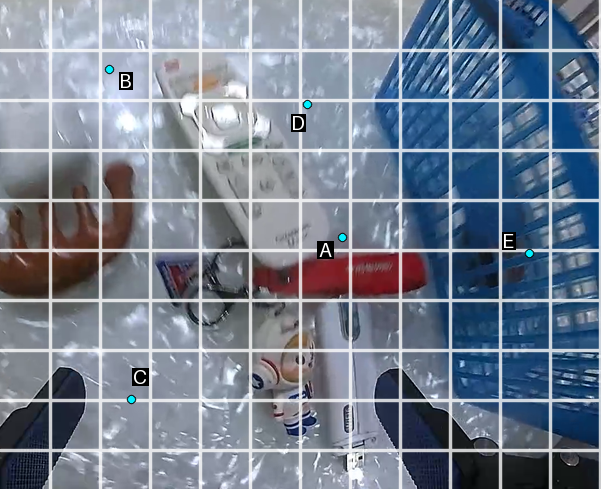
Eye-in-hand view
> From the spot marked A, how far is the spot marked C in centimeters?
14.5cm
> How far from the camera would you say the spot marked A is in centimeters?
20.3cm
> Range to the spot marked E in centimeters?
13.0cm
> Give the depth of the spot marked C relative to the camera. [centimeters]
14.4cm
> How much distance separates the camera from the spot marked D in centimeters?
22.3cm
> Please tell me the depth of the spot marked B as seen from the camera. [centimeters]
18.8cm
